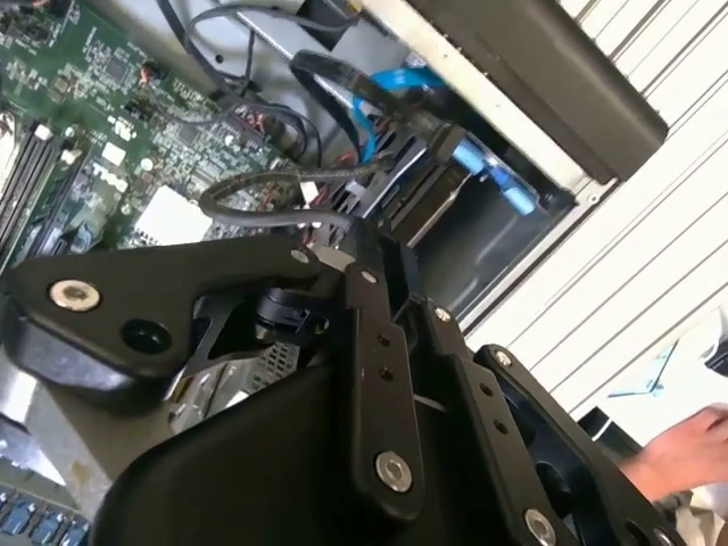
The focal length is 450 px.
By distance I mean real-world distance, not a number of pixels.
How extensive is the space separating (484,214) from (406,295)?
159mm

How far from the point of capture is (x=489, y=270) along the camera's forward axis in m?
0.235

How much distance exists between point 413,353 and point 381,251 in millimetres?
38

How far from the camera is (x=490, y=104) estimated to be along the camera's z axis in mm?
178

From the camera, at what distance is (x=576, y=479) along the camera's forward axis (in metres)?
0.093

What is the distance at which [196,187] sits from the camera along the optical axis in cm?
34.0

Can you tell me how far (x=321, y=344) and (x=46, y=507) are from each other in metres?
0.354

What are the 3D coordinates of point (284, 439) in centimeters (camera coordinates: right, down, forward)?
(-1.2, 2.7, 7.1)

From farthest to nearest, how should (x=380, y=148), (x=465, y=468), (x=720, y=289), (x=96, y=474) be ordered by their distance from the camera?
(x=720, y=289) > (x=380, y=148) > (x=465, y=468) > (x=96, y=474)

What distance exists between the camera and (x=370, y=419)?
72mm

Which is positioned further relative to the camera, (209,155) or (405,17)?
(209,155)

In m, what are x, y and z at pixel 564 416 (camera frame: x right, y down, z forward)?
(0.048, 0.035, 0.106)

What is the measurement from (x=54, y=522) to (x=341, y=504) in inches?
15.03

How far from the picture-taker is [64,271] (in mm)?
72

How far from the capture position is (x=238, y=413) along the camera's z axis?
0.235 ft

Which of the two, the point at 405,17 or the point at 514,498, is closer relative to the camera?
the point at 514,498

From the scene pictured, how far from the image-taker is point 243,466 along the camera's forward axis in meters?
0.064

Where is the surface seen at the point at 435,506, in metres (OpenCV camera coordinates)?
(0.012, 0.038, 0.072)

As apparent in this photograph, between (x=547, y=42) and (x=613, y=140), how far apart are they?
0.162 feet

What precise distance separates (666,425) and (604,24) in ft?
1.886

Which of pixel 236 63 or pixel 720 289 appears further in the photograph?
pixel 720 289

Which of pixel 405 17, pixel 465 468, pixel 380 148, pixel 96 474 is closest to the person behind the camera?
pixel 96 474

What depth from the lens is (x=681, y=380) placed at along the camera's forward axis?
590 millimetres
